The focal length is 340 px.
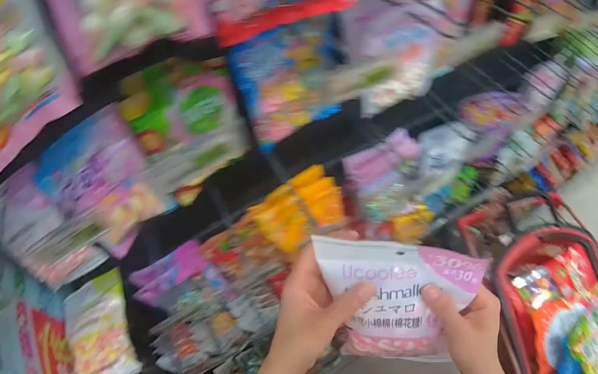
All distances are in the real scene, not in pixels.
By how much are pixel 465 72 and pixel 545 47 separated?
1.482ft

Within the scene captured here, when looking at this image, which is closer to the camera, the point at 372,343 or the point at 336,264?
the point at 336,264

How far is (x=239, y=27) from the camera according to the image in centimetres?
35.6

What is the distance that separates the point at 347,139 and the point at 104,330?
2.928ft

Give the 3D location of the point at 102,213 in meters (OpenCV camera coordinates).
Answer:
(-0.299, 0.031, 0.454)

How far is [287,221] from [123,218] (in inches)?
11.47

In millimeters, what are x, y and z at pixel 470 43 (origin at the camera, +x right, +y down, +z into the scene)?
(221, -205, 399)

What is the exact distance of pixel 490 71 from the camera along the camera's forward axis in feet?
2.645

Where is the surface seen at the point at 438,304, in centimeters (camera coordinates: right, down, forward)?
(12.7, 10.9, 28.6)

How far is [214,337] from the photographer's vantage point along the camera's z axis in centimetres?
80.9

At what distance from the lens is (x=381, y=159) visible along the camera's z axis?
2.180ft

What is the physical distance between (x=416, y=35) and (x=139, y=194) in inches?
19.51

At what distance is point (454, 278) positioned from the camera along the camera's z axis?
0.912 feet

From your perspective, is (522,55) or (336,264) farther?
(522,55)

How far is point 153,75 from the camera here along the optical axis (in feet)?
1.398

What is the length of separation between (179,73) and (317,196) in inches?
13.26

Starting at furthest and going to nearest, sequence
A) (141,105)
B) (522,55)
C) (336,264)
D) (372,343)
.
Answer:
(522,55)
(141,105)
(372,343)
(336,264)

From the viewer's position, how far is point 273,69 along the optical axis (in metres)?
0.521

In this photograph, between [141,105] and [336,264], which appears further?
[141,105]

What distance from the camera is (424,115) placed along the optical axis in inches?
38.51

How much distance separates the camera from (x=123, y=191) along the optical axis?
46.4 cm

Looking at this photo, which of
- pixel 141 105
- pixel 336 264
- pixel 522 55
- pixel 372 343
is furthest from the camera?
pixel 522 55

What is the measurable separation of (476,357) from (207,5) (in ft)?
1.473
